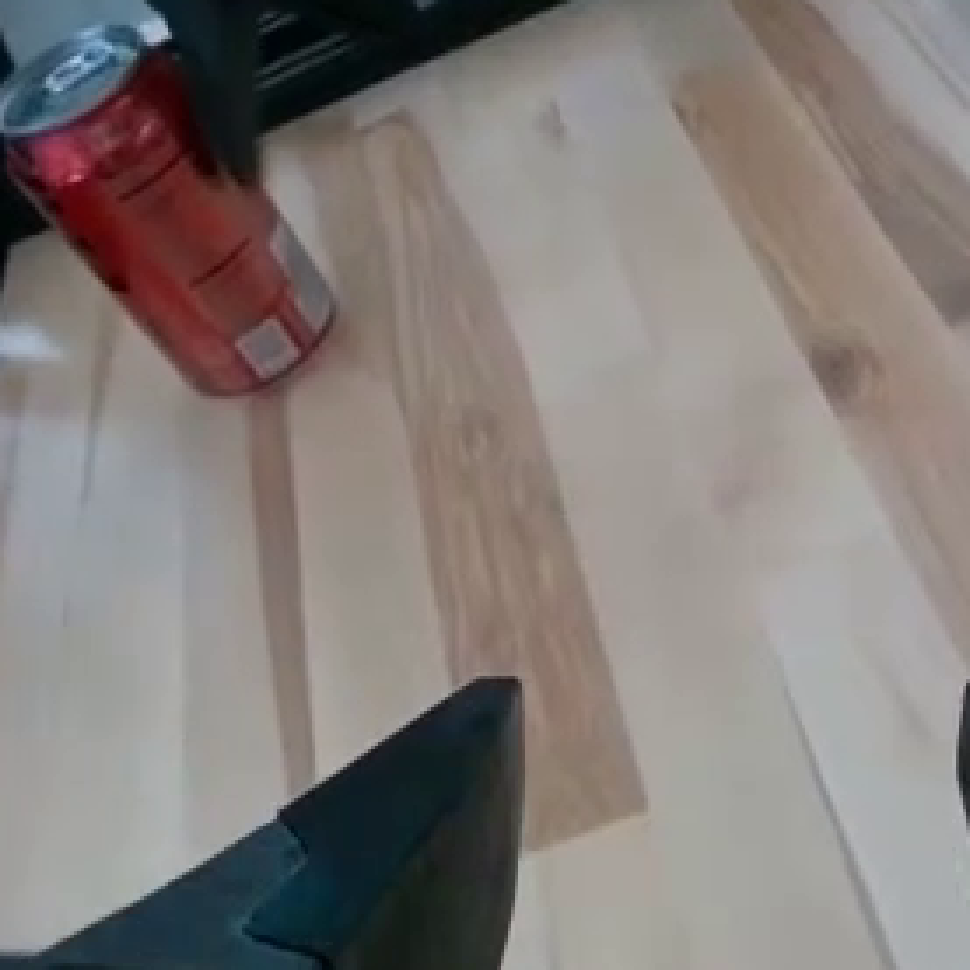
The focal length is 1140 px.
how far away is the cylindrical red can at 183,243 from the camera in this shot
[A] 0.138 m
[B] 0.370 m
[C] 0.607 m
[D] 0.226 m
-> [B] 0.370 m
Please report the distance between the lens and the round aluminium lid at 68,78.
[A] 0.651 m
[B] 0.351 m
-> [B] 0.351 m
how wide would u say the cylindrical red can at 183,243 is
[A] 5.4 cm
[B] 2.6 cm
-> [A] 5.4 cm
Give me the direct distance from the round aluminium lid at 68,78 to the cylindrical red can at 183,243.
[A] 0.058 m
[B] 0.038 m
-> [A] 0.058 m
